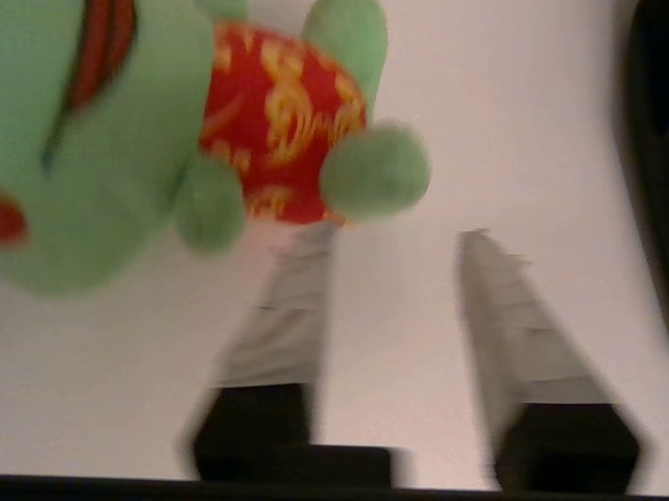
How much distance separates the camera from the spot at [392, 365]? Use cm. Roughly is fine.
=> About 22 centimeters from the camera.
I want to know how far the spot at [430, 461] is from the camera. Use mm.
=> Looks like 214 millimeters.
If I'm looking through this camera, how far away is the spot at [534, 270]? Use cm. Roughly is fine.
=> 27 centimeters from the camera.
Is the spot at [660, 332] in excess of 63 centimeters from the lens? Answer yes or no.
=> no
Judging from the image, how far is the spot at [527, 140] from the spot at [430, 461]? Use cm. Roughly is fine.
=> Looks like 22 centimeters.
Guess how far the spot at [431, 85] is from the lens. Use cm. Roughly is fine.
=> Around 29 centimeters.
